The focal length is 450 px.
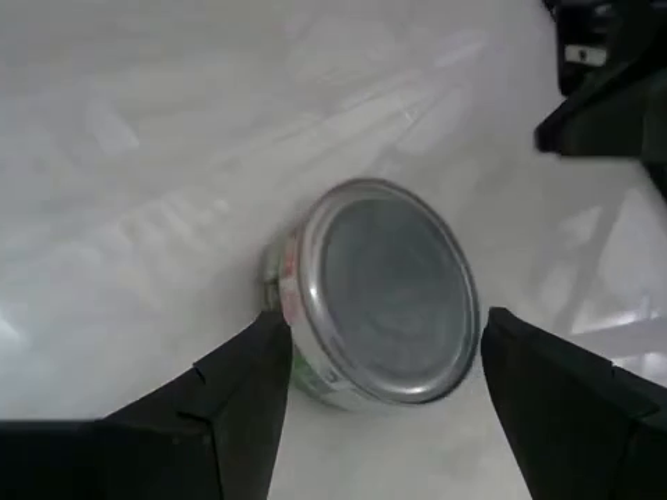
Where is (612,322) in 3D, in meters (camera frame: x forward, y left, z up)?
(0.339, -0.215, -0.056)

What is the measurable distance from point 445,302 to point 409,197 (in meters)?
0.044

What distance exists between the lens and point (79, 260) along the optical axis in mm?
145

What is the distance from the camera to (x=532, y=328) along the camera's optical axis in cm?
9.0

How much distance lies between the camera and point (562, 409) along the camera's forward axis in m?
0.071

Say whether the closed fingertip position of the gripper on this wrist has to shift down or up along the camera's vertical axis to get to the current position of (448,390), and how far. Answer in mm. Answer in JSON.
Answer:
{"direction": "down", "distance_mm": 30}

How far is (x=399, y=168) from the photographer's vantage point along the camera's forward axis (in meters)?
0.255

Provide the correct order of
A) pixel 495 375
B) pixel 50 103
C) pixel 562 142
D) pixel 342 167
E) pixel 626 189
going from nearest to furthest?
pixel 495 375 < pixel 50 103 < pixel 562 142 < pixel 342 167 < pixel 626 189

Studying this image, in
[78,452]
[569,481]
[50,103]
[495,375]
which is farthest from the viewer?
[50,103]

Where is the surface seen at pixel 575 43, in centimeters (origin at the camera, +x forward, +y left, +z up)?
(24.8, -13.6, 11.6)

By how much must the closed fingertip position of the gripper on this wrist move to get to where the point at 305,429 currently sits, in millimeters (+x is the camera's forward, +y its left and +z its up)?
(60, 23, -48)

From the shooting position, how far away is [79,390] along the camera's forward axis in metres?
0.133

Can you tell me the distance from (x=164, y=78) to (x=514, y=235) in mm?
232

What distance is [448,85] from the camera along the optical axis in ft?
1.050

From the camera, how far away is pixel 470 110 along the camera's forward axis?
327 millimetres

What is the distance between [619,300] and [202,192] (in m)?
0.344

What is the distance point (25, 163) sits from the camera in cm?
14.6

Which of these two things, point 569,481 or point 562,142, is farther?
point 562,142

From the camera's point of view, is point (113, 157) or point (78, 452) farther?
point (113, 157)

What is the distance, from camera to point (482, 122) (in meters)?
0.330

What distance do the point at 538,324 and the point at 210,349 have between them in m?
0.213

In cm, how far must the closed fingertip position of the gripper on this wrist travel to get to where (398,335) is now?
4.8

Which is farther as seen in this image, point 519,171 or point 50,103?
point 519,171

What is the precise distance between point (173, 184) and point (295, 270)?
0.064 m

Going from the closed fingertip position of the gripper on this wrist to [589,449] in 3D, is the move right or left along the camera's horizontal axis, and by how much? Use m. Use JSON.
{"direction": "right", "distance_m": 0.025}

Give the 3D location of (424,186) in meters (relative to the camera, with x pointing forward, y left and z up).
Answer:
(0.263, -0.053, 0.037)

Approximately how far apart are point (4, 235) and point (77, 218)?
0.020 metres
